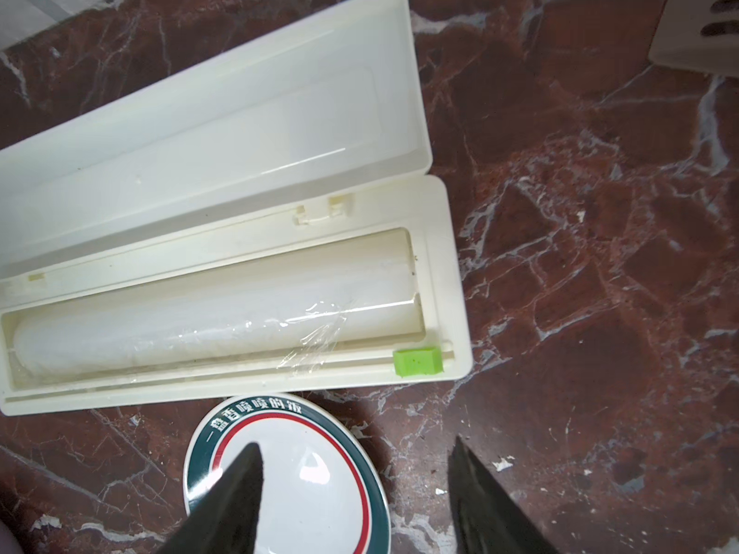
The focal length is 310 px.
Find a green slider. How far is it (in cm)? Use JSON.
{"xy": [417, 360], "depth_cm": 14.5}
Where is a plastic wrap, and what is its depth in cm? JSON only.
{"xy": [318, 330], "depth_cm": 16.8}
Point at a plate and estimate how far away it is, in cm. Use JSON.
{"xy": [313, 499], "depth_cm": 25.8}
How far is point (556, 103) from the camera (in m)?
0.196
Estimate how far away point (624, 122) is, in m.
0.188
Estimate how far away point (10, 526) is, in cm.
37.0
